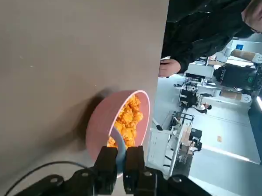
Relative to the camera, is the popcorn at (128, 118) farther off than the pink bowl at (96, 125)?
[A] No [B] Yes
[B]

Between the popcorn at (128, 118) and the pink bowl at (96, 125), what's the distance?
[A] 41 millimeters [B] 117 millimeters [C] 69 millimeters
[C]

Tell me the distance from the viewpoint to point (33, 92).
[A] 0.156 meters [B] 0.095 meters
[A]

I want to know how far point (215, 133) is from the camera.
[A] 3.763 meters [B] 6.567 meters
[B]

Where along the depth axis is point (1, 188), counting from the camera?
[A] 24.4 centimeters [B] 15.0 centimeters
[B]

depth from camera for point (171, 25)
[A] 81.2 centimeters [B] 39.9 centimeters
[A]

